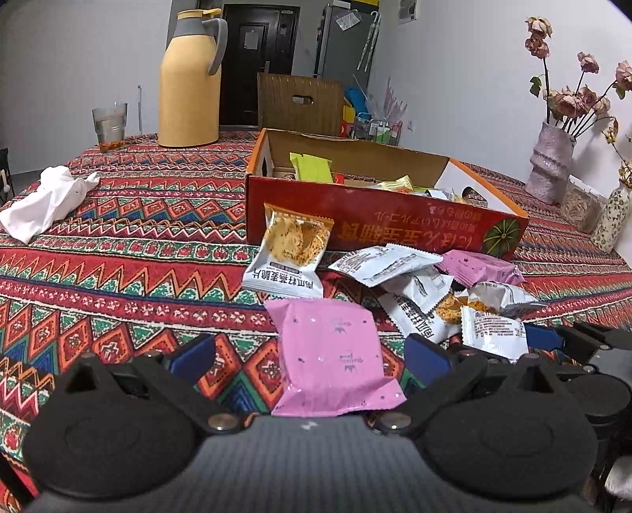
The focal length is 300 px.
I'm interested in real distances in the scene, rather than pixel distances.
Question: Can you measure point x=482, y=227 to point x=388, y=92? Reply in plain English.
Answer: I'd say 244.9 centimeters.

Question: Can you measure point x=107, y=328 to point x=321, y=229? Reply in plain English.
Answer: I'd say 19.0 centimeters.

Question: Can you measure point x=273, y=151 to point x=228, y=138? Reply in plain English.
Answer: I'd say 26.6 centimeters.

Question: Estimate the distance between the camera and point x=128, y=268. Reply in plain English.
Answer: Point x=128, y=268 sits about 22.8 centimeters away.

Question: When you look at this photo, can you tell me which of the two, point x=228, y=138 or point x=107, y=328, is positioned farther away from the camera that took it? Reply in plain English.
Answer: Point x=228, y=138 sits farther back.

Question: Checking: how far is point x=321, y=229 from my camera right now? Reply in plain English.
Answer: About 25.2 centimeters.

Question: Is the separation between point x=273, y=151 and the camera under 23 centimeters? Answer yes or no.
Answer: no

